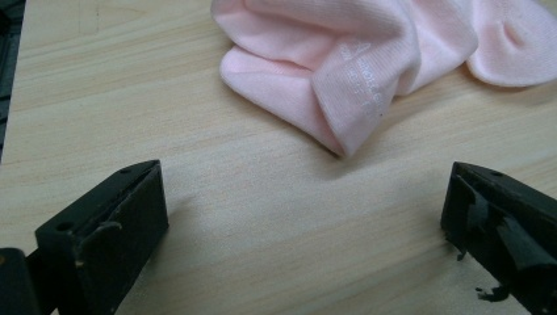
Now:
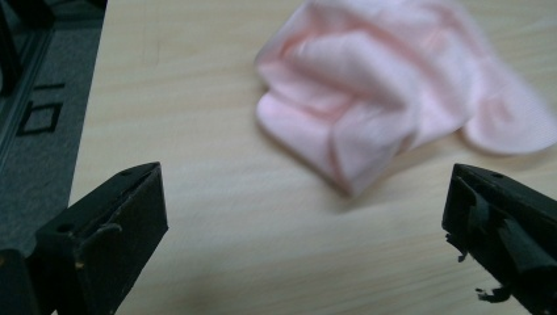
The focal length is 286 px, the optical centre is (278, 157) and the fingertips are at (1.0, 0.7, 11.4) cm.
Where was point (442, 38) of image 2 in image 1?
out of view
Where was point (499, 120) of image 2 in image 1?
[510, 45]
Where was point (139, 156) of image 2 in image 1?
[84, 141]
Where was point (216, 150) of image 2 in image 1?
[177, 122]
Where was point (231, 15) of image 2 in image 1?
out of view
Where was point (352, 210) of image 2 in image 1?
[348, 173]
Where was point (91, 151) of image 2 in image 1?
[21, 141]
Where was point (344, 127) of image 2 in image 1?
[327, 74]
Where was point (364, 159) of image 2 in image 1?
[355, 106]
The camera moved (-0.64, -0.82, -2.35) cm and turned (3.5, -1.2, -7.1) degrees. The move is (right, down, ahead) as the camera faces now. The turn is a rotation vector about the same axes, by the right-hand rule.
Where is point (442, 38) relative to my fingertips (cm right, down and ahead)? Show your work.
In image 1: out of view, so can't triangulate
Depth by eye ≈ 18.4 cm
Right of the camera ≈ 10.7 cm
Down from the camera ≈ -7.8 cm
From the fingertips = (right, down, depth) - fingertips = (10.7, -7.8, 18.4) - (1.0, 0.7, 11.4) = (9.7, -8.5, 7.0) cm
If I closed now, would that point be between the fingertips? no
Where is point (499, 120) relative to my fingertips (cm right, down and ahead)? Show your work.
In image 1: (510, 45)
Lens distortion: small
With the camera's turn undone = (510, 45) rotated by (-3.5, 1.2, 7.1) degrees = (527, 92)
Disparity in x = 527 - 499 = 28 px
Pixels from centre = 527 - 278 = 249 px
Depth = (focal length * move right - pixels from centre * move ahead) / disparity = (286 * (-0.64) - 249 * (-2.35)) / 28 = (-183.04 - (-585.15)) / 28 = 402.11 / 28 = 14.4 cm
Right of the camera ≈ 11.3 cm
Down from the camera ≈ -1.9 cm
From the fingertips = (right, down, depth) - fingertips = (11.3, -1.9, 14.4) - (1.0, 0.7, 11.4) = (10.3, -2.6, 3.0) cm
If I closed now, would that point be between the fingertips? no
